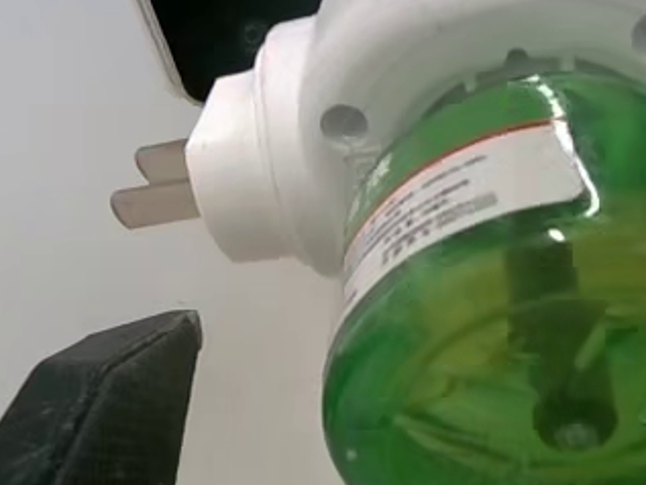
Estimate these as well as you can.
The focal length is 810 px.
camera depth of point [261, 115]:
10.7cm.
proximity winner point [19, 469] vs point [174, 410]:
Point [19, 469].
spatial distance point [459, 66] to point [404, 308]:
3.4cm.
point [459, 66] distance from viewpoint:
9.0cm.
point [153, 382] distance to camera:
8.6cm.
